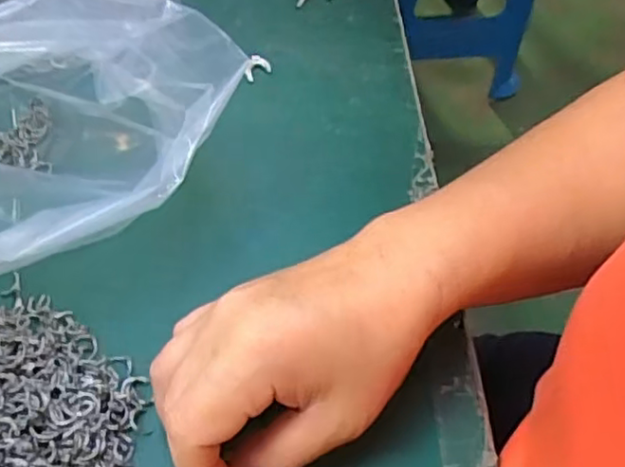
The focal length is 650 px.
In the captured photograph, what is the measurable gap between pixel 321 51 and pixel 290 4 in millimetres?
57

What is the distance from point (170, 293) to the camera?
0.329 meters

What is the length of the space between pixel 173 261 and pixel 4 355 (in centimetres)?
9.5

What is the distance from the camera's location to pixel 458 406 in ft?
1.001

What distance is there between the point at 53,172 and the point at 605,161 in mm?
267

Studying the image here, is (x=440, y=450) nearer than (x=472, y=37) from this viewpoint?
Yes

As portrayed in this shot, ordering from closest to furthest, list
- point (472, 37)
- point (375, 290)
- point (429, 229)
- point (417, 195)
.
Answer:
point (375, 290) → point (429, 229) → point (417, 195) → point (472, 37)

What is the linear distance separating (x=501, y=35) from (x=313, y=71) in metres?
1.006

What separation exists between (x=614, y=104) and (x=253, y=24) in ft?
0.780

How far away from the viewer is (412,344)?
0.248 metres

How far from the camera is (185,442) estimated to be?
0.220m

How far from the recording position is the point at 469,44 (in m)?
1.335

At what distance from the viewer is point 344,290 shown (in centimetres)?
24.2

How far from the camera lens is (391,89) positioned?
429mm

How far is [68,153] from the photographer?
347 mm

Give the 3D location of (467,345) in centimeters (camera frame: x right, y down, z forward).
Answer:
(7.5, 5.5, 32.0)

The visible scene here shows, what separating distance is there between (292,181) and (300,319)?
0.522 feet

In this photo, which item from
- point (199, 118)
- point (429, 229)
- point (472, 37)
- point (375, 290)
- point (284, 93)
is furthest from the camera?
point (472, 37)

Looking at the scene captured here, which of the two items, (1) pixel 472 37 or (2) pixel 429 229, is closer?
(2) pixel 429 229

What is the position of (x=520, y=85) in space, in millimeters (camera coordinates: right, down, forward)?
(428, -305, 1399)

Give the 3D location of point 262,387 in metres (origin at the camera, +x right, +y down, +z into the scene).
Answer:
(-0.017, 0.053, 0.219)

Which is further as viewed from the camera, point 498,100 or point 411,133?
point 498,100

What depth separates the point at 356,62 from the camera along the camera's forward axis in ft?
1.436
